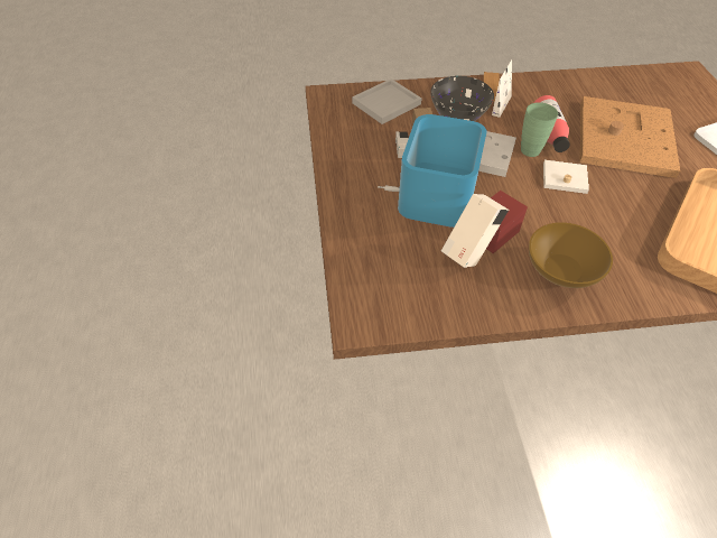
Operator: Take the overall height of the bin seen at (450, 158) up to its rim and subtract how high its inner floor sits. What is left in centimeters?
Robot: 11 cm
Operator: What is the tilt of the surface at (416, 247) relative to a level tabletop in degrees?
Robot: 0°
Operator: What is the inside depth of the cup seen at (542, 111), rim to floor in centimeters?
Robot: 9 cm
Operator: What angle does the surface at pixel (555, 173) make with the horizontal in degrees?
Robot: 0°
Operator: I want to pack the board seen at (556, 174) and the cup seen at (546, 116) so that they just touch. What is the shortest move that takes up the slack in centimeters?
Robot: 2 cm
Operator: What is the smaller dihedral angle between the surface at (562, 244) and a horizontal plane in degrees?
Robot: 39°
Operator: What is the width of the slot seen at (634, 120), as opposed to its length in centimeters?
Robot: 3 cm
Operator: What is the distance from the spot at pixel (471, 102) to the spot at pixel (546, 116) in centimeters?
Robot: 19 cm
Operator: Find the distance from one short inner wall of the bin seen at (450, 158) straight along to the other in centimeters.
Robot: 14 cm
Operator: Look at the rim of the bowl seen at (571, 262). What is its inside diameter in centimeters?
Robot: 13 cm
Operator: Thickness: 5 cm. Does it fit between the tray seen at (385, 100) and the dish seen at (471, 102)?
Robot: no
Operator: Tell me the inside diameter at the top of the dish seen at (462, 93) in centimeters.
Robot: 13 cm
